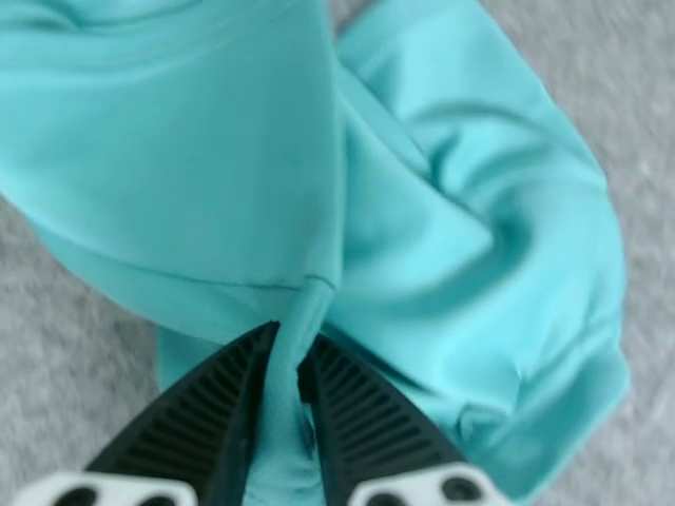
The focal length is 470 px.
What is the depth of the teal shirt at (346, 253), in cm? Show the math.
True size ≈ 18.0 cm
Endpoints: (53, 253), (621, 253)
Size in the image = 621 − 53 = 568 px
Depth = focal length × true size / size in the image = 470 × 18.0 / 568 = 14.9 cm
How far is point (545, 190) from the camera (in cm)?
14.8
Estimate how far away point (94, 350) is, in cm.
17.0
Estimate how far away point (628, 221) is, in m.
0.172
